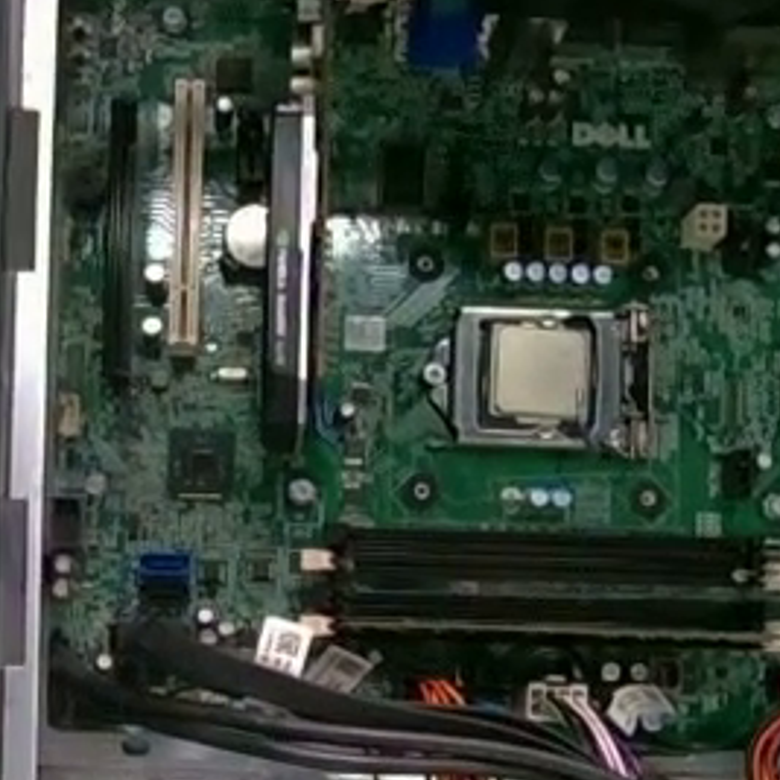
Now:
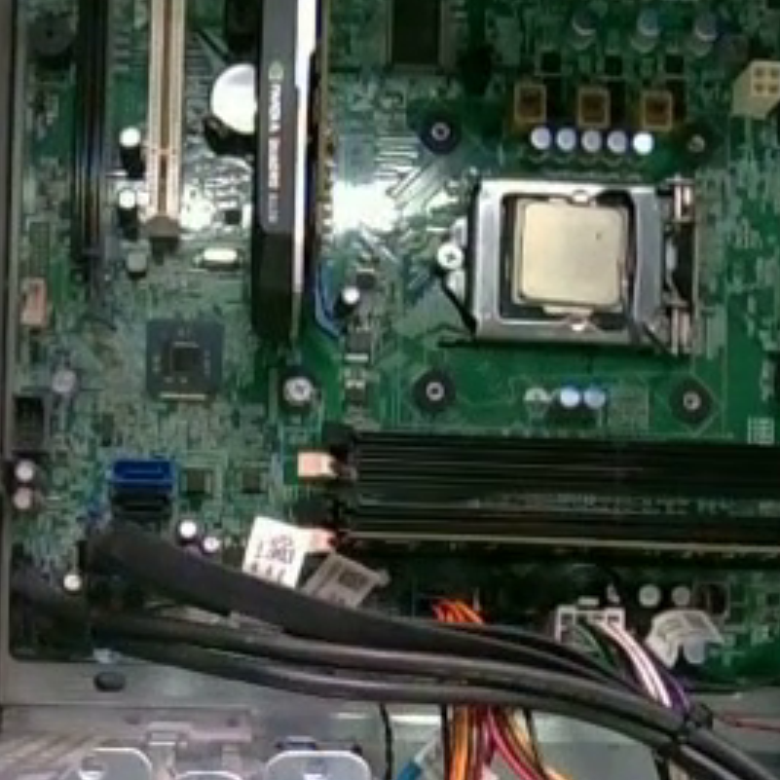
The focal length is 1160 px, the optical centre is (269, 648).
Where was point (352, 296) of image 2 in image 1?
[348, 410]
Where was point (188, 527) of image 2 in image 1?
[205, 613]
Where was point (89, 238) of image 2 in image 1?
[118, 358]
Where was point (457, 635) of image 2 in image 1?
[440, 716]
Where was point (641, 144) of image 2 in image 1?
[601, 275]
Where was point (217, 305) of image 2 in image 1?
[230, 416]
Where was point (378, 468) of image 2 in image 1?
[372, 560]
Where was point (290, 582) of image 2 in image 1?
[296, 672]
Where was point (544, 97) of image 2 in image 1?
[516, 234]
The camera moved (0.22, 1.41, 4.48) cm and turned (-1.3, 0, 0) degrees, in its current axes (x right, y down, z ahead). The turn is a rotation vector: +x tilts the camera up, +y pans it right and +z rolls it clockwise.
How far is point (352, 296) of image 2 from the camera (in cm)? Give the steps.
Match in image 1: (348, 410)
Lens distortion: small
Without the rotation = (348, 410) rotated by (1.3, 0, 0) degrees = (348, 382)
Parallax in y = 382 - 296 = 86 px
Pixels from centre = 382 - 648 = -266 px
Depth = (focal length * move down - pixels from centre * move ahead) / parallax = (1160 * 1.41 - (-266) * 4.48) / 86 = (1635.6 - (-1191.68)) / 86 = 2827.28 / 86 = 32.9 cm
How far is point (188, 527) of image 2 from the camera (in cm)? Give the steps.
Match in image 1: (205, 613)
Lens distortion: small
Without the rotation = (205, 613) rotated by (1.3, 0, 0) degrees = (205, 587)
Parallax in y = 587 - 527 = 60 px
Pixels from centre = 587 - 648 = -61 px
Depth = (focal length * move down - pixels from centre * move ahead) / parallax = (1160 * 1.41 - (-61) * 4.48) / 60 = (1635.6 - (-273.28)) / 60 = 1908.88 / 60 = 31.8 cm
